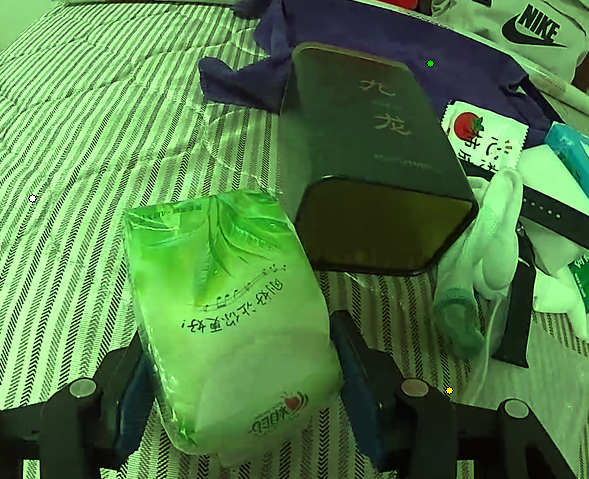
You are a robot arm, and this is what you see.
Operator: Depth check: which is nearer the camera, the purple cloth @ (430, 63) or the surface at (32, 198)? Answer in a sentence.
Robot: Comparing the purple cloth @ (430, 63) and the surface at (32, 198), the smaller distance from the camera belongs to the surface at (32, 198).
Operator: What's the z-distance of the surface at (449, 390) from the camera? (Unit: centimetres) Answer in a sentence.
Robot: The surface at (449, 390) has a depth from the camera of 15.7 cm.
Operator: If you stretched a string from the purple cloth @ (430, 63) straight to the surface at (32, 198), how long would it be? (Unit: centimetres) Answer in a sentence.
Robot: In the real scene, the purple cloth @ (430, 63) and the surface at (32, 198) are separated by 40.2 cm, point to point.
